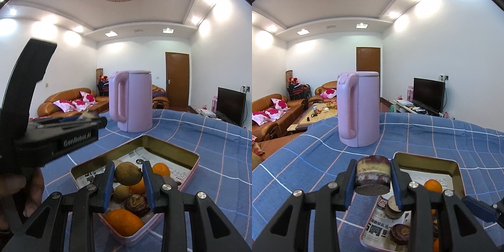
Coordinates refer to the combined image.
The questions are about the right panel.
The true width of the dark purple cut fruit chunk at (x=373, y=177) is 3.0 centimeters.
Between the dark purple cut fruit chunk at (x=373, y=177) and the tall pink kettle at (x=358, y=108), the object deeper in the scene is the tall pink kettle.
